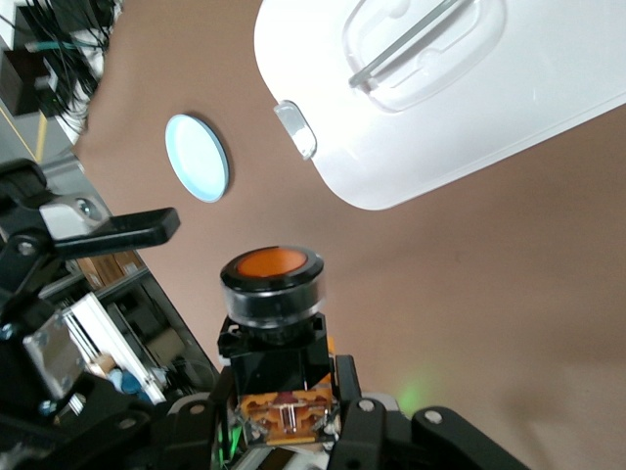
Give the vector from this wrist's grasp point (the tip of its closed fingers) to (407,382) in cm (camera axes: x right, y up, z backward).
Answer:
(18.8, -22.0, -56.1)

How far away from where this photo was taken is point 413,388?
724 millimetres

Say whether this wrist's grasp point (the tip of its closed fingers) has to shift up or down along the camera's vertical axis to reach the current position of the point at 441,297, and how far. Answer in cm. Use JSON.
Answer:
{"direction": "down", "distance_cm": 3.4}

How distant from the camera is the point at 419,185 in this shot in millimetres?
356

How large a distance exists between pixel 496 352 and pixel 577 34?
45.9cm

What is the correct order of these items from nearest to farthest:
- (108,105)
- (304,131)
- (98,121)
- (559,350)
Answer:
(304,131)
(559,350)
(108,105)
(98,121)

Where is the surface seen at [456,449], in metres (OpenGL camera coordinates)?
(0.035, -0.053, -0.093)

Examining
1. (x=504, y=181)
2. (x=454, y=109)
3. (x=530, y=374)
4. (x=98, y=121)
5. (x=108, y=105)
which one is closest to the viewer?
(x=454, y=109)

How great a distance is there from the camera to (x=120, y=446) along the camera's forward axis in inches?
3.93

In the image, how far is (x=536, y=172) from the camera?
42.3 centimetres

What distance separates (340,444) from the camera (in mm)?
93

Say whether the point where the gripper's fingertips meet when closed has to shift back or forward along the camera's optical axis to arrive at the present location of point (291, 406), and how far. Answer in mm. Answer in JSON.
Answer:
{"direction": "back", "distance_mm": 31}

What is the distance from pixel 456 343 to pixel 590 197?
304 millimetres

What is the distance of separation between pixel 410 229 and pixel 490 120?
280 millimetres

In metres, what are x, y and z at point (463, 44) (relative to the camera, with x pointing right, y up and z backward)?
(0.110, 0.143, -0.280)

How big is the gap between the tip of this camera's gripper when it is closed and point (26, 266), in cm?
18.2

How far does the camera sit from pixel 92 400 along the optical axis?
0.801 feet

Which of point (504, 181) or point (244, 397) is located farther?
point (504, 181)

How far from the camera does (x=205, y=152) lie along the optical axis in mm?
769

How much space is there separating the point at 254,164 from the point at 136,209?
23.31 inches

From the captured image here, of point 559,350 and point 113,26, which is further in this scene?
point 113,26

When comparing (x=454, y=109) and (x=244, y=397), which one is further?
(x=454, y=109)

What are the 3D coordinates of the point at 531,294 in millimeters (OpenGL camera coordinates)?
(283, -75, -492)

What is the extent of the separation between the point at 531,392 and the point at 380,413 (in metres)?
0.571

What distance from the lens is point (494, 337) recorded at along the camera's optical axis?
558 millimetres

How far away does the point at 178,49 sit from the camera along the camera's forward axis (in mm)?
693

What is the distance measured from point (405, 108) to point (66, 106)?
108.4 centimetres
